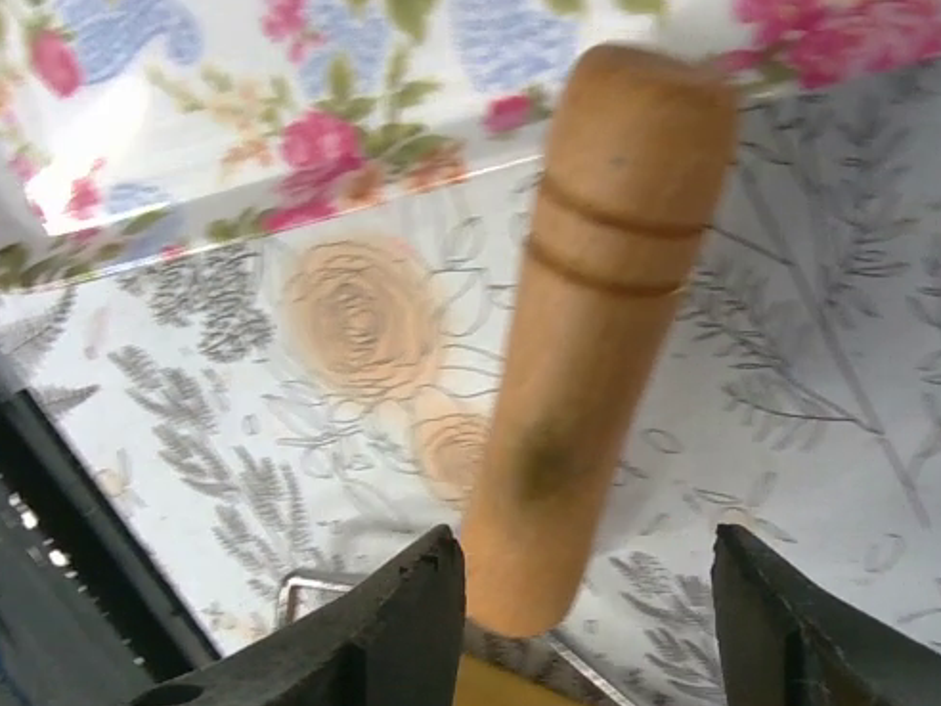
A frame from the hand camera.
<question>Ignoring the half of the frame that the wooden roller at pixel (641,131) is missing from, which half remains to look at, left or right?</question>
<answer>Right</answer>
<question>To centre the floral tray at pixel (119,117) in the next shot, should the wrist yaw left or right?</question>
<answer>Left</answer>
